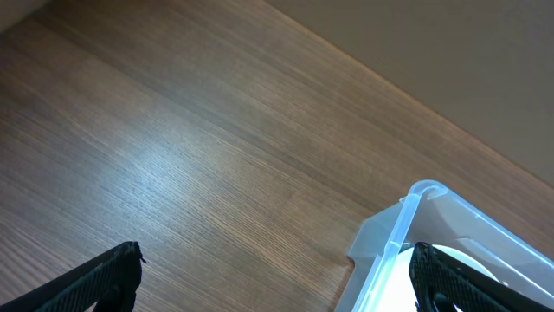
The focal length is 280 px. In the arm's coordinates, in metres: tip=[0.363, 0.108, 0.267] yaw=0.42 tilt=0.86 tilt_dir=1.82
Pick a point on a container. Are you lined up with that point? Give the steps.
Container: pixel (434, 217)
Where the gripper would land if lowered straight down: (231, 265)
Offset right in the image ≈ 0.226 m
Offset up in the image ≈ 0.053 m
Image right, in the arm's axes = (cos(yaw), sin(yaw)) = (cos(0.42), sin(0.42)) = (0.913, 0.408)
Image up, in the arm's axes = (-sin(yaw), cos(yaw)) = (-0.408, 0.913)
Move = offset right × image right + offset up × image up = 0.226 × (0.913, 0.408) + 0.053 × (-0.408, 0.913) = (0.185, 0.141) m
Goal = tip + move = (0.363, 0.108) + (0.185, 0.141) = (0.548, 0.249) m
Length of the move = √(0.185² + 0.141²) = 0.233 m
Lined up (within 0.02 m)? 0.233 ≥ 0.02, so no
